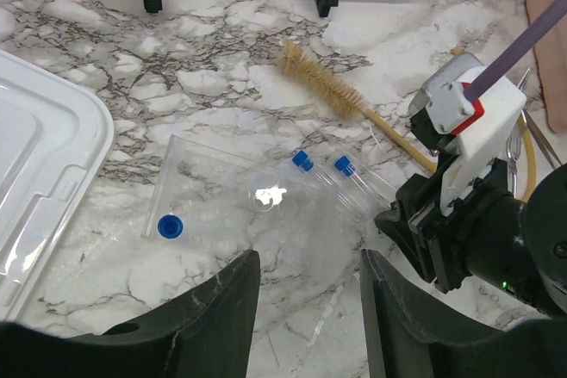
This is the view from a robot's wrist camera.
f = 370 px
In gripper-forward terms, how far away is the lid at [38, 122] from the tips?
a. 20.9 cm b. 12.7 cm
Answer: b. 12.7 cm
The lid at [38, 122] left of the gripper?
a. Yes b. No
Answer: a. Yes
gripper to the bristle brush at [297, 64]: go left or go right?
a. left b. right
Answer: a. left
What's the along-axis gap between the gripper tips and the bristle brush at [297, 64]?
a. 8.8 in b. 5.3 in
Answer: a. 8.8 in
